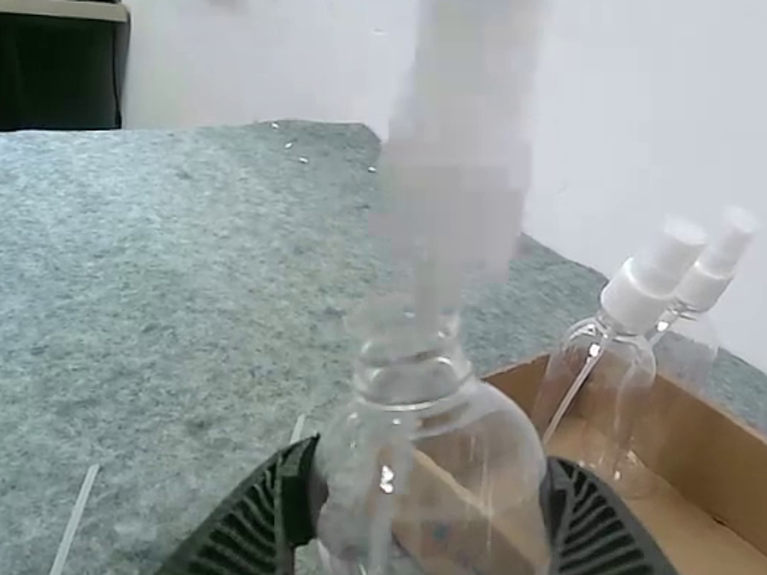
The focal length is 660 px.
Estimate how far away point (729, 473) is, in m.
0.319
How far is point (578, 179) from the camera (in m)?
0.553
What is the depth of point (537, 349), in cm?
44.1
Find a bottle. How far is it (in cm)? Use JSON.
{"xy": [433, 461], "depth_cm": 12.2}
